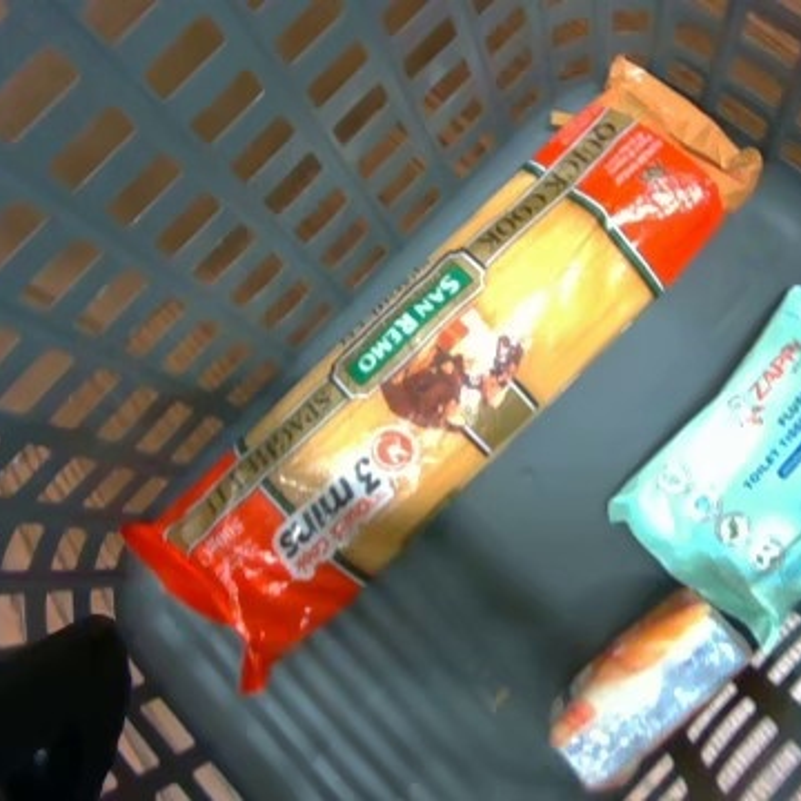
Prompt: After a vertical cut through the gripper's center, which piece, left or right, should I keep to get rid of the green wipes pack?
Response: left

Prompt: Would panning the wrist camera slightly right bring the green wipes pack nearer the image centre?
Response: yes

